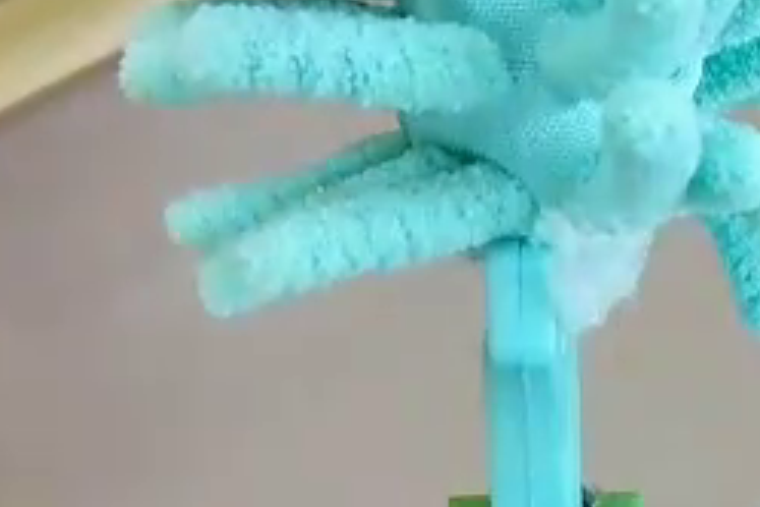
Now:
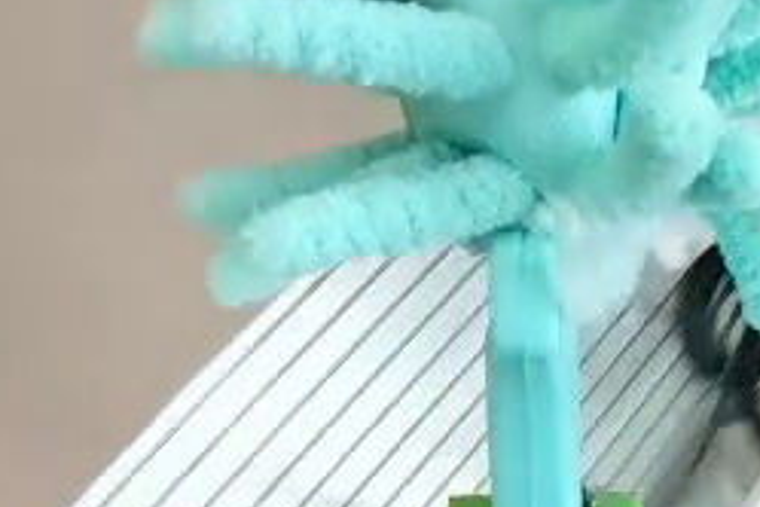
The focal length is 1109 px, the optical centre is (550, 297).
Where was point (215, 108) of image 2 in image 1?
[616, 435]
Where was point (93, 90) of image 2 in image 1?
hidden
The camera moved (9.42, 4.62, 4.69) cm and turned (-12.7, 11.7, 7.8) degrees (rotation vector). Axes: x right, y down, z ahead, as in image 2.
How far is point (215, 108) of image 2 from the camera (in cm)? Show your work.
Match in image 1: (616, 435)
Lens distortion: too large to triangulate
Depth: about 59.1 cm
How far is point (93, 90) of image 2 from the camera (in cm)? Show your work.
Match in image 1: hidden, so can't triangulate
Depth: about 54.1 cm
